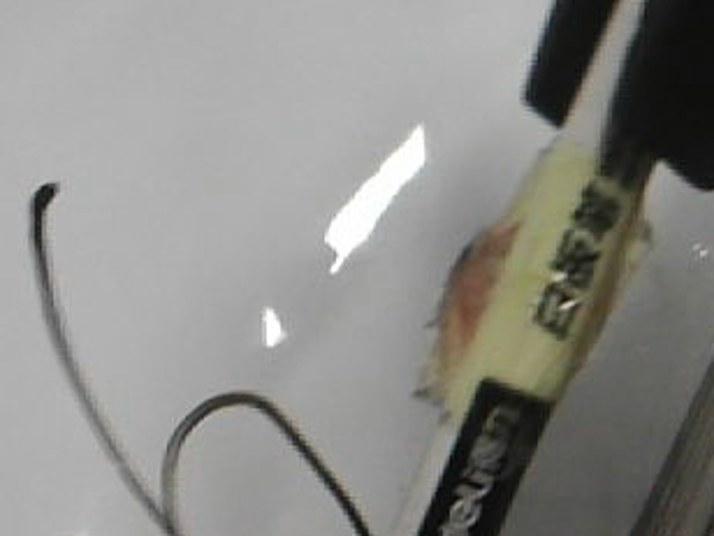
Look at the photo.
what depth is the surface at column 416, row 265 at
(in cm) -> 29.0 cm.
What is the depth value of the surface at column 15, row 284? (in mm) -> 240 mm.
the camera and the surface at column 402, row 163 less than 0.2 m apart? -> No.
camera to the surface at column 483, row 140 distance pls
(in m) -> 0.317 m.
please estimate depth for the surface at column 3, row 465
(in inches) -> 8.9 in.
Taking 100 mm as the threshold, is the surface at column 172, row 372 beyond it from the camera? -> Yes.
